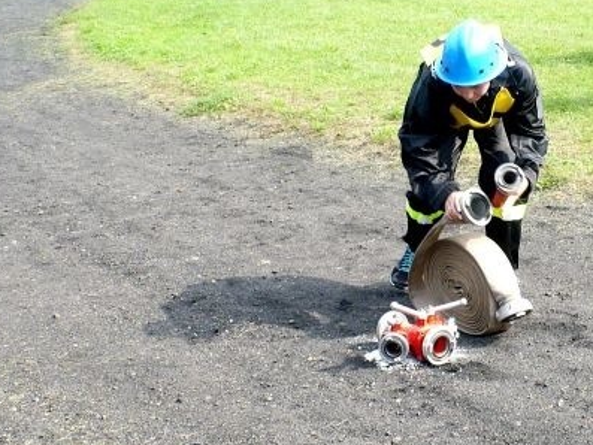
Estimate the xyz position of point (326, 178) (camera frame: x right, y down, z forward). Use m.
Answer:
(0.26, -0.38, 9.87)

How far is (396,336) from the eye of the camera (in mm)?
5846

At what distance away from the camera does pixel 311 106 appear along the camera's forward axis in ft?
41.2

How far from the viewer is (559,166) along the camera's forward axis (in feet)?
31.0

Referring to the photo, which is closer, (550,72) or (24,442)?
(24,442)

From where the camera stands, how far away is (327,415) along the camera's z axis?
5.46m

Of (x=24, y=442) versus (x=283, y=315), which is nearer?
(x=24, y=442)

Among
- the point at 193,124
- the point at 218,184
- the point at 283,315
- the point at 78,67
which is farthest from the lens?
the point at 78,67

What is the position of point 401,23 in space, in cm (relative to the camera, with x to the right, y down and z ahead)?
(163, -312, 1778)

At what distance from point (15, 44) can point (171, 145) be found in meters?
8.65

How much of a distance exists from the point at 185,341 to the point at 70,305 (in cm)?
107

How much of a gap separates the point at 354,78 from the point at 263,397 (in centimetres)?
845

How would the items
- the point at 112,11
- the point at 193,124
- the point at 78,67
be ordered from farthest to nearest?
the point at 112,11 > the point at 78,67 > the point at 193,124

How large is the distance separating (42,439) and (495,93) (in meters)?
2.93

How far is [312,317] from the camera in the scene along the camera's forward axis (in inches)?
265

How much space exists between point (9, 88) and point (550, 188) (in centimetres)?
858

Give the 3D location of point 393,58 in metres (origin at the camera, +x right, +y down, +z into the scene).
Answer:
(1.26, -2.12, 14.76)

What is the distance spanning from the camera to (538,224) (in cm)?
815

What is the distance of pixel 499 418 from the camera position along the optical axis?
17.3 feet

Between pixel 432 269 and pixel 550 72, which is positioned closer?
pixel 432 269

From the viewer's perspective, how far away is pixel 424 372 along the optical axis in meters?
5.83

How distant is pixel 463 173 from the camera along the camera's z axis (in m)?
9.43

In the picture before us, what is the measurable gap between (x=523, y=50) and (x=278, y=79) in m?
3.19
